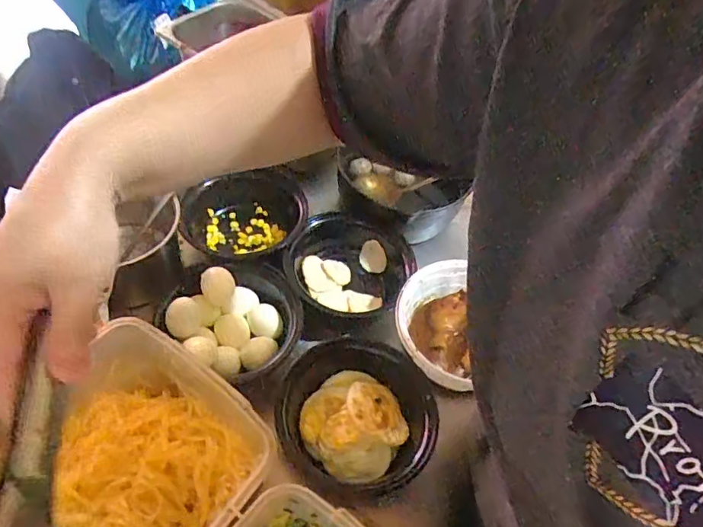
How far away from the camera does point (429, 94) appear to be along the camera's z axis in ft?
1.445

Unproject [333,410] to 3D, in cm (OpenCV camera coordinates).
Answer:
(-2.0, 16.4, 56.8)

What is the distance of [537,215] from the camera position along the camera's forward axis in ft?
0.849

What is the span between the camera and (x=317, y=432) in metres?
0.560

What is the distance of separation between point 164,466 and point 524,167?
0.394m

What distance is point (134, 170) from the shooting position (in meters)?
0.296

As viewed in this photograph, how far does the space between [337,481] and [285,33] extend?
42.6 cm

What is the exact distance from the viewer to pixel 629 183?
21.6cm

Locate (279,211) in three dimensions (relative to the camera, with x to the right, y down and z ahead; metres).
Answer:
(-0.111, -0.080, 0.780)

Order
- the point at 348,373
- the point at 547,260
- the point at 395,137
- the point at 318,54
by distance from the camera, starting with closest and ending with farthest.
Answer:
1. the point at 547,260
2. the point at 318,54
3. the point at 395,137
4. the point at 348,373

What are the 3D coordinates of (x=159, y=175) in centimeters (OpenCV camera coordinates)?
(-11.7, -5.4, 31.0)

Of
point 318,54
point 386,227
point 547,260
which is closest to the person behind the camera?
point 547,260

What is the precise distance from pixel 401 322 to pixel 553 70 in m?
0.392

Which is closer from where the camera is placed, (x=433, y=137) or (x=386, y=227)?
(x=433, y=137)

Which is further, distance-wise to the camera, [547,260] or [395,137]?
[395,137]

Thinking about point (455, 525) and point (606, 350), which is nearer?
point (606, 350)

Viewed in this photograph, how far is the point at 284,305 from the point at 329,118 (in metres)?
0.302

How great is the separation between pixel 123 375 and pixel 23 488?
0.280m

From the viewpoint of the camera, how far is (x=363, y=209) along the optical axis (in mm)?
692

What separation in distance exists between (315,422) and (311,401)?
23 millimetres

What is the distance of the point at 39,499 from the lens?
251 mm

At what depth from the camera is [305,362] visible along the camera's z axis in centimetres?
57.5

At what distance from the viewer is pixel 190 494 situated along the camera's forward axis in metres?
0.456
